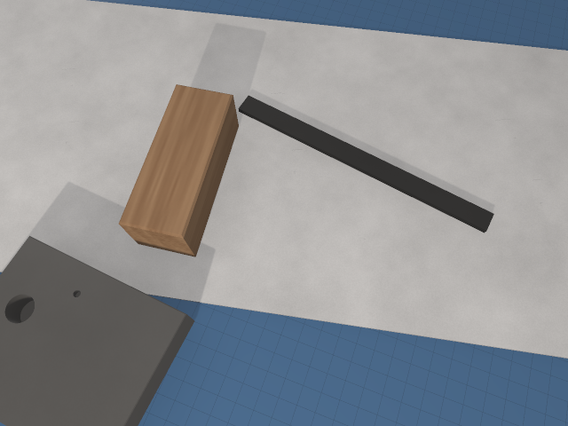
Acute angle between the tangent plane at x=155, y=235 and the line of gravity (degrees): 1
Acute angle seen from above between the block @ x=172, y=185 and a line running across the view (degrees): 77
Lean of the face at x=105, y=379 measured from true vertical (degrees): 90
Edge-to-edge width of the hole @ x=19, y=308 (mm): 16
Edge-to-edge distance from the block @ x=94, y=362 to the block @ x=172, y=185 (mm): 27
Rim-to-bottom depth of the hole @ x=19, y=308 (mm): 15
